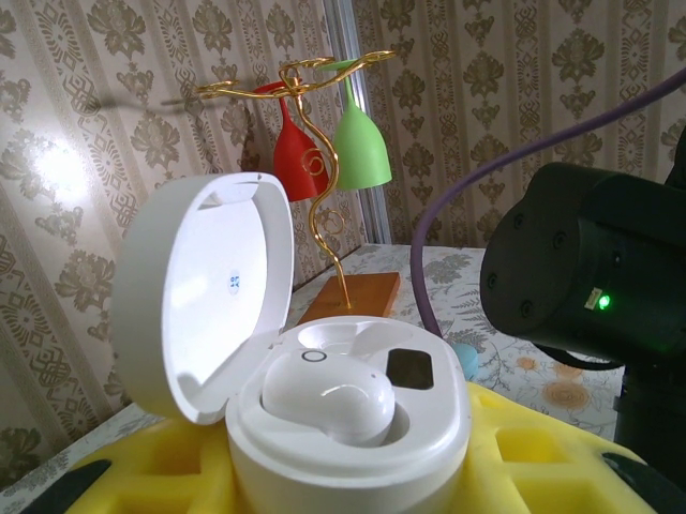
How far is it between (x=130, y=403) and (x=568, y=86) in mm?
767

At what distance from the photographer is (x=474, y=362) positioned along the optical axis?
16.86 inches

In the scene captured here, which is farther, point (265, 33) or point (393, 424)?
point (265, 33)

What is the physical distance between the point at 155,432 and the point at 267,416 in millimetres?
23

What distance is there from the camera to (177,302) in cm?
9.1

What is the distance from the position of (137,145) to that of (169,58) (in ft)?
0.425

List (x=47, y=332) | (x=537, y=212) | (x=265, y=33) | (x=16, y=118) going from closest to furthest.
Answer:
(x=537, y=212), (x=16, y=118), (x=47, y=332), (x=265, y=33)

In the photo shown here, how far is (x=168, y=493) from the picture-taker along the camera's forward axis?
0.199 ft

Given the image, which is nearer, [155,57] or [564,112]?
[155,57]

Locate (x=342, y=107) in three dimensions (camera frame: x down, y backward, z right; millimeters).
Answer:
(-304, -843, -9)

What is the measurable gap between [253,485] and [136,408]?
1.699 ft

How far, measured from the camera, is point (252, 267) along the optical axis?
131 millimetres

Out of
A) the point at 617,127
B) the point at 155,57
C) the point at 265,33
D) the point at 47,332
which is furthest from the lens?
the point at 265,33

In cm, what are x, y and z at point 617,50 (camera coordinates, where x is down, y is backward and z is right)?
(-29.2, -58.3, 38.3)

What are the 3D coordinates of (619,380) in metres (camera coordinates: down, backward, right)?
(0.117, -0.392, 0.258)

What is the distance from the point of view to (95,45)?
480mm

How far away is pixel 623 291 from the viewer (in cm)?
13.7

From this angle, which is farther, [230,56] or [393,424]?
[230,56]

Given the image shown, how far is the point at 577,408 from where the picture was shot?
0.371 meters

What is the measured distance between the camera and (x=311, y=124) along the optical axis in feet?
1.691

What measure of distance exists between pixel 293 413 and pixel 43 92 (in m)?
0.529

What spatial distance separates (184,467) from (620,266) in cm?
14.0

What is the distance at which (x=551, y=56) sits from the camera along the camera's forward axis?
63.1 cm
